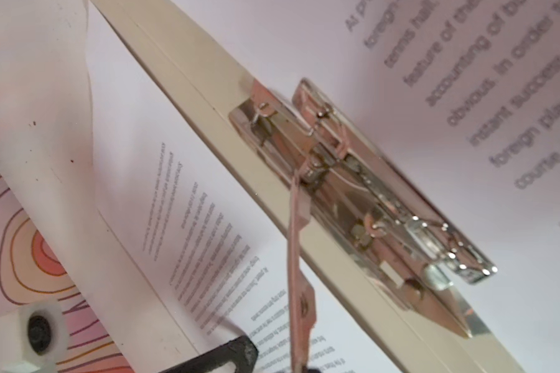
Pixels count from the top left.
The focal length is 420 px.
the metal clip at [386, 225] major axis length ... 4 in
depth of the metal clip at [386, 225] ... 5 in
